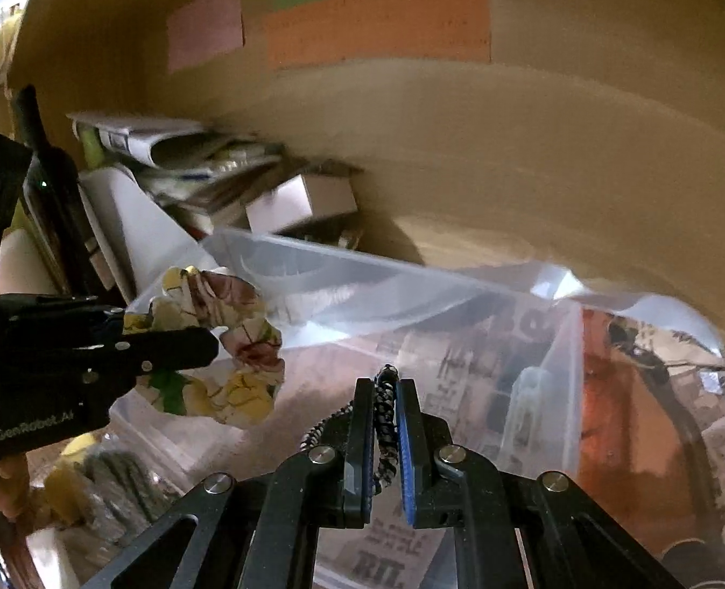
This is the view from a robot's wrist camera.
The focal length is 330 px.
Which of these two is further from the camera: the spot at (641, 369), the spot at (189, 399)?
the spot at (641, 369)

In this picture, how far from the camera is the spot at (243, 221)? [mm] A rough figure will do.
about 289 millimetres

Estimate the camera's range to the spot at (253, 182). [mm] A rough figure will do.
about 276 millimetres

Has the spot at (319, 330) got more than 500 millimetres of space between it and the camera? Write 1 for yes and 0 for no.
0

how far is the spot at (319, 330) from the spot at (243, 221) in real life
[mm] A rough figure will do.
about 127 millimetres

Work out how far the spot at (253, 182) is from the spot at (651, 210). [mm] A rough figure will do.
about 330 millimetres

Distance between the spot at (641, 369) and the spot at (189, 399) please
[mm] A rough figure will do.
about 330 millimetres

